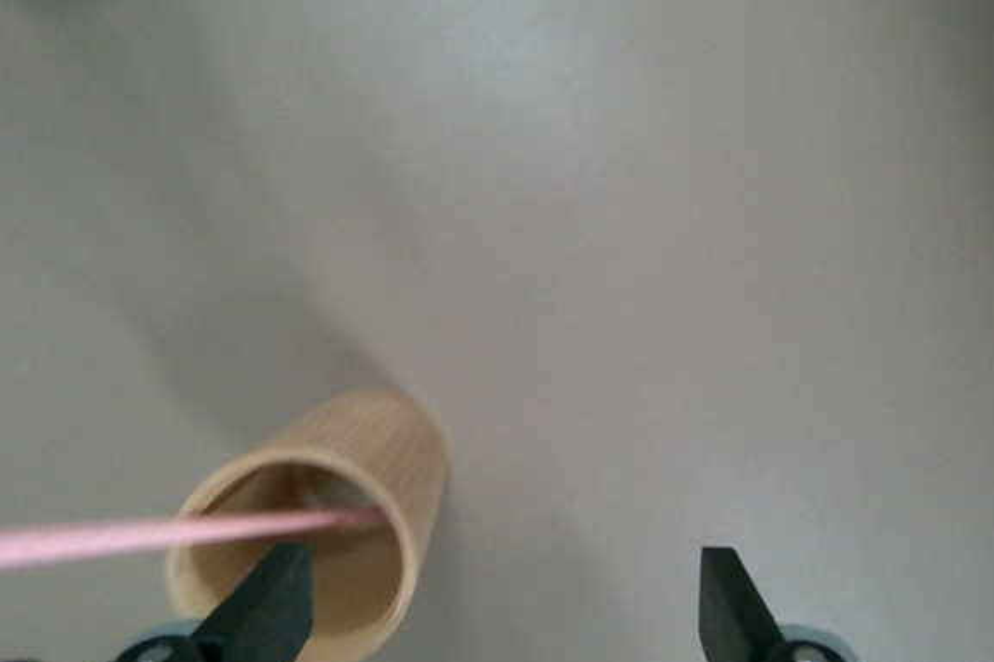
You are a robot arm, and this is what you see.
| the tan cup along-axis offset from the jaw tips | 0.082 m. |
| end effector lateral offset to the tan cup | Left: 0.057 m. |
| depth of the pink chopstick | 0.167 m. |
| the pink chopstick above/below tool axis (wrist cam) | Up: 0.003 m. |
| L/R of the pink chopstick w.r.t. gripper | Left. |
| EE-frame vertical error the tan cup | Up: 0.002 m. |
